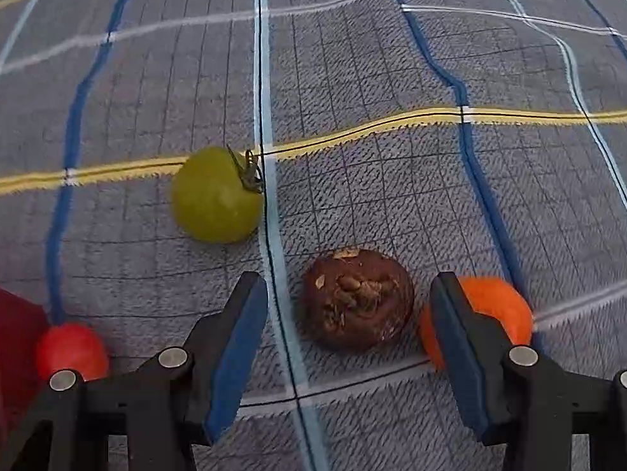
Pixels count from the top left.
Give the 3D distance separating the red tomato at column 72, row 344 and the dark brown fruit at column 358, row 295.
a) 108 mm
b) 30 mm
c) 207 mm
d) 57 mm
a) 108 mm
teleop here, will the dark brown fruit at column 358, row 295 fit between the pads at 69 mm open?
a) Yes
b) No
a) Yes
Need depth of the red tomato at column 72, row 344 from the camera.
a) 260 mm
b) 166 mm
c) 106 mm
c) 106 mm
